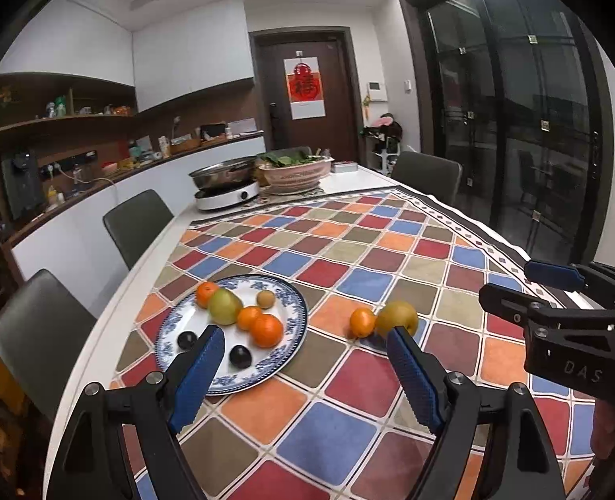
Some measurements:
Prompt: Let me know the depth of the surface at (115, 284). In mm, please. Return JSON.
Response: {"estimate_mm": 934}

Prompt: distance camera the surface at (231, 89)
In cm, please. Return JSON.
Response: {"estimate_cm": 171.6}

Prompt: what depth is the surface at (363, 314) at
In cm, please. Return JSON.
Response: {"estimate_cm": 26.9}

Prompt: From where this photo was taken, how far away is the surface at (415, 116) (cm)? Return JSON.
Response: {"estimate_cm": 168.3}

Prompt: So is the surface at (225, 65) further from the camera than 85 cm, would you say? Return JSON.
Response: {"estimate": true}

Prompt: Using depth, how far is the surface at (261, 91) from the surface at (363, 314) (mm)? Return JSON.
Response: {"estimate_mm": 2289}

